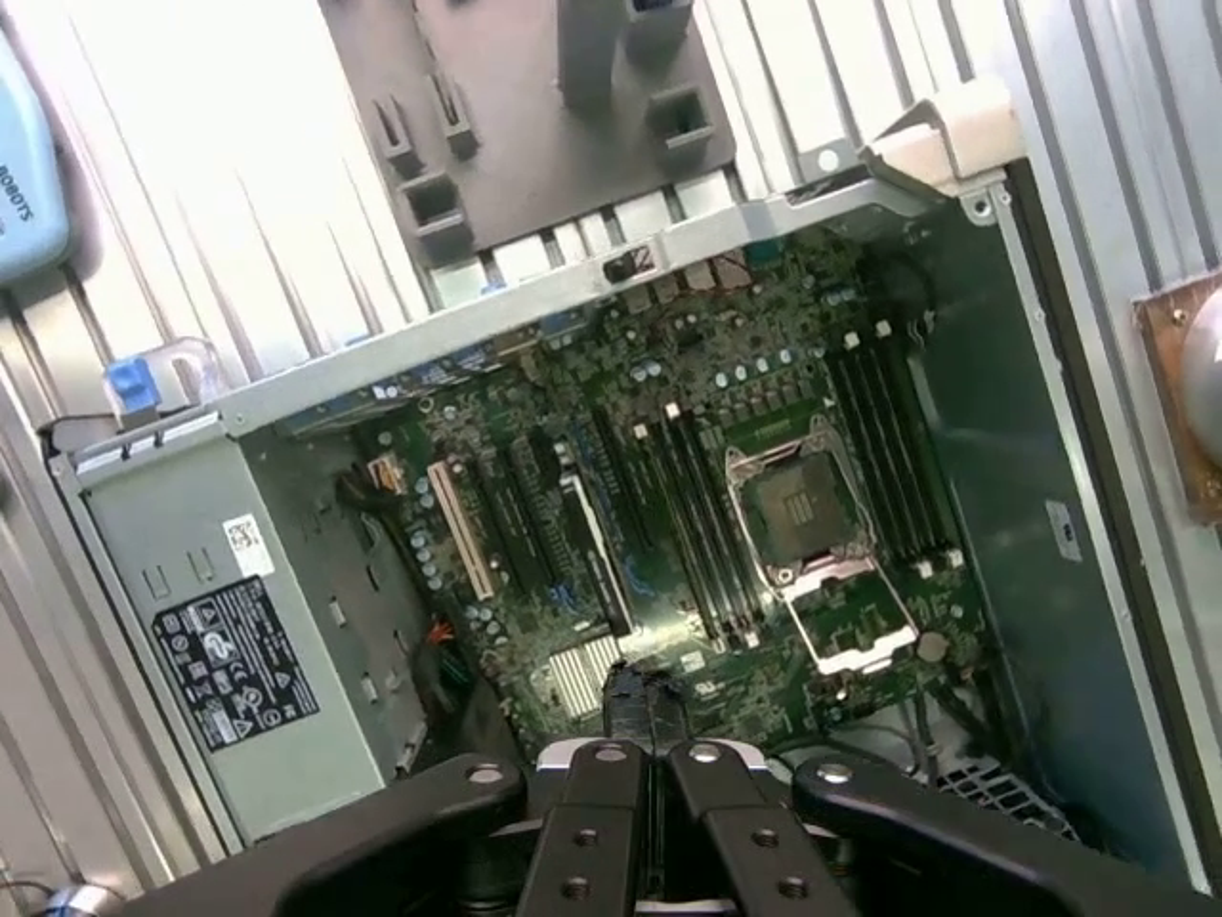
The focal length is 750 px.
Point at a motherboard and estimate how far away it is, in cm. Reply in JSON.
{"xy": [680, 478], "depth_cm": 45.7}
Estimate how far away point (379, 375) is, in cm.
29.9
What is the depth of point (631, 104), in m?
0.450
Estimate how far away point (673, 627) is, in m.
0.467
